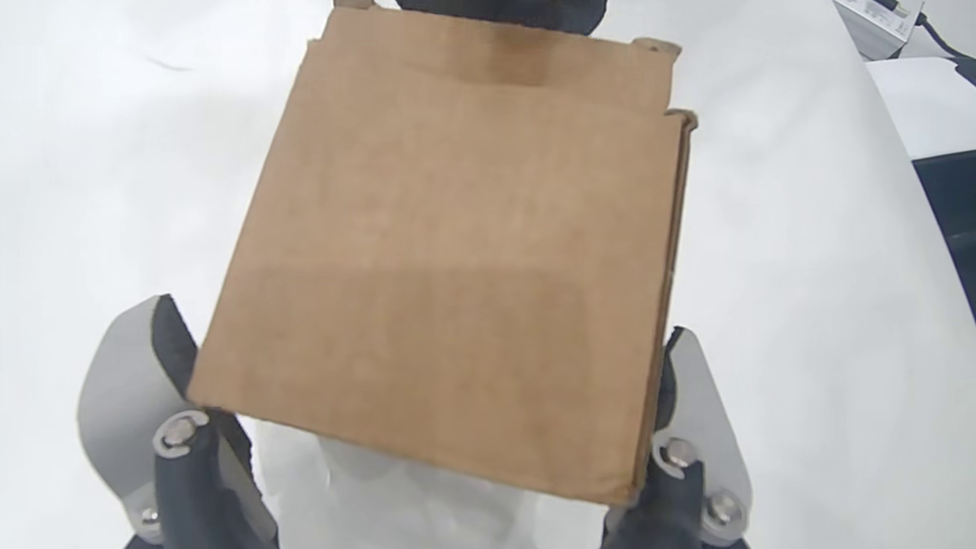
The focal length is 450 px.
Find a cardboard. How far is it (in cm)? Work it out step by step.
Position in the image: (448, 281)
Endpoints: (257, 190), (669, 281)
Apparent size = √((669 − 257)² + (281 − 190)²) = 422 px
Actual size ≈ 8.1 cm
Depth = focal length × actual size / apparent size = 450 × 8.1 / 422 = 8.6 cm
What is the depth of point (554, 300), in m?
0.08
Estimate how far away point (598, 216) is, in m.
0.09
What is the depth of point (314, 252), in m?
0.09
